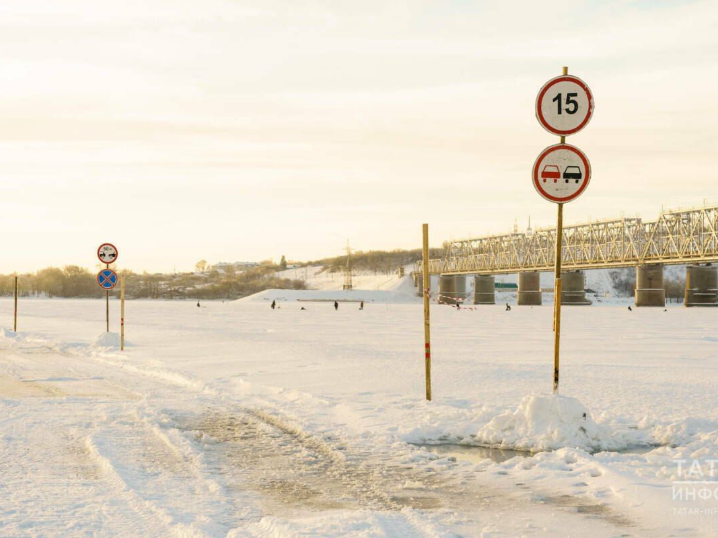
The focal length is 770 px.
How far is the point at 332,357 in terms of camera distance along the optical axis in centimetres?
1931

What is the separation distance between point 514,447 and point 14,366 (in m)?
13.5

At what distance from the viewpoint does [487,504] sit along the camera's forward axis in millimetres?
6303

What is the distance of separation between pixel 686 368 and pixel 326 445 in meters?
10.2

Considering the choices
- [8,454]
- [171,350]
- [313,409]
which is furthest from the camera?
[171,350]

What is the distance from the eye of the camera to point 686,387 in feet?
41.5

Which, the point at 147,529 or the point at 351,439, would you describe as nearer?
the point at 147,529

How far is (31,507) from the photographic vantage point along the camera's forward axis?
19.9ft

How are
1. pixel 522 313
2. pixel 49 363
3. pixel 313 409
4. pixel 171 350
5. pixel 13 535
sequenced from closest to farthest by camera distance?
pixel 13 535, pixel 313 409, pixel 49 363, pixel 171 350, pixel 522 313

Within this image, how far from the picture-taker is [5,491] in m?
6.57

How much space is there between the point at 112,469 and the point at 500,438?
168 inches

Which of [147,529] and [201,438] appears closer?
[147,529]

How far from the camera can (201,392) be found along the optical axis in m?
13.5

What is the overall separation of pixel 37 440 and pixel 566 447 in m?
6.00

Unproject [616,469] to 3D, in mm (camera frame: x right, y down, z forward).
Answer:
(2437, 1898, 7235)

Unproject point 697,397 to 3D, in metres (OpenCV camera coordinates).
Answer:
(5.09, 1.94, 11.47)

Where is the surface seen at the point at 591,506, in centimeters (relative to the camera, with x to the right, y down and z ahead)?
(188, 193, 620)

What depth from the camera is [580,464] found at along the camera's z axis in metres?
7.49

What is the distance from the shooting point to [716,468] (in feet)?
23.8

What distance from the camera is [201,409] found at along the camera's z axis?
37.8 ft

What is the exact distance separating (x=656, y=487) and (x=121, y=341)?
19.2 m

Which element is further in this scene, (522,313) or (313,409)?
(522,313)

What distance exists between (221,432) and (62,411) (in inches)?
119
